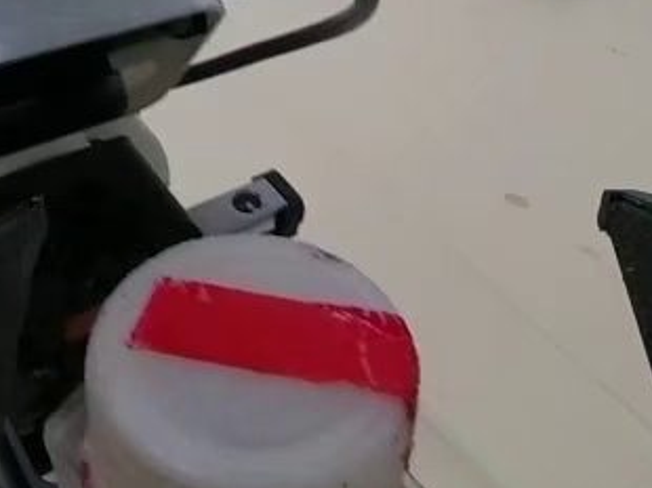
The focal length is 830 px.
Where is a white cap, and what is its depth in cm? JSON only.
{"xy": [249, 478], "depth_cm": 8.6}
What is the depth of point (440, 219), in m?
0.386
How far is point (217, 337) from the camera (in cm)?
9.6
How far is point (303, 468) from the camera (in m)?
0.087
